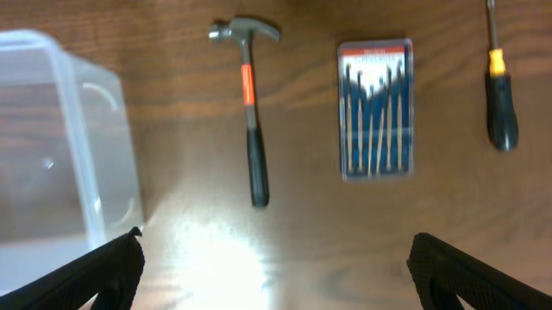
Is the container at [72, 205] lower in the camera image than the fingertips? No
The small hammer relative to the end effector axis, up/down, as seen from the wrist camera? Up by 68 mm
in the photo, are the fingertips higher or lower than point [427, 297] Higher
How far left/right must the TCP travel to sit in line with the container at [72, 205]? Left by 209 mm
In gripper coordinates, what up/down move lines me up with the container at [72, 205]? Down by 96 mm
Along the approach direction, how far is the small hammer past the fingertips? Roughly 220 mm
